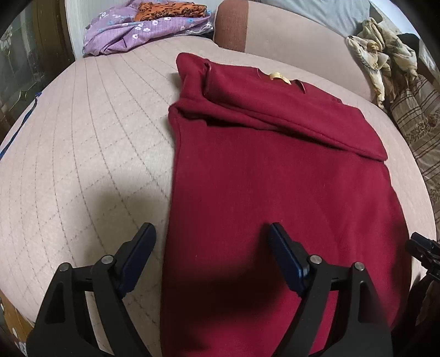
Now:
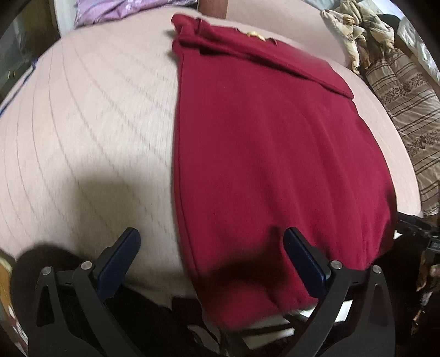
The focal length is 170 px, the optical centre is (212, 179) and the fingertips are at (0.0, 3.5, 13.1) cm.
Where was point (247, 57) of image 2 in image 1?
[270, 128]
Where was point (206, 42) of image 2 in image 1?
[214, 108]
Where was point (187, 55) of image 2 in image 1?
[185, 134]
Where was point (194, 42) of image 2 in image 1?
[197, 111]
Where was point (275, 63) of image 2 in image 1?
[307, 135]
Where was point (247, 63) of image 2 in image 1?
[270, 134]
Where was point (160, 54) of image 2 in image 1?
[156, 121]
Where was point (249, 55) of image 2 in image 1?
[273, 126]
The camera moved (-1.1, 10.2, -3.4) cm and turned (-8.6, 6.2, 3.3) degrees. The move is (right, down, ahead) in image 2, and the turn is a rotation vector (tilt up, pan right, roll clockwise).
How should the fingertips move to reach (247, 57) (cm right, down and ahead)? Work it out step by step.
Match in image 1: (270, 128)
Lens distortion: too large to triangulate
Estimated depth ≈ 20.9 cm
Right of the camera ≈ 5.4 cm
Down from the camera ≈ -19.0 cm
Offset = (right, down, depth) − fingertips = (5.4, -19.0, 20.9) − (0.0, 3.5, 13.1) = (5.4, -22.5, 7.8) cm
Between the fingers? no
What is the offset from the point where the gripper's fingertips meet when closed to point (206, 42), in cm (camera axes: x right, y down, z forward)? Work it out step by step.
Match in image 1: (214, 108)
Lens distortion: too large to triangulate
Estimated depth ≈ 18.8 cm
Right of the camera ≈ -0.8 cm
Down from the camera ≈ -20.1 cm
Offset = (right, down, depth) − fingertips = (-0.8, -20.1, 18.8) − (0.0, 3.5, 13.1) = (-0.8, -23.6, 5.7) cm
Between the fingers? no
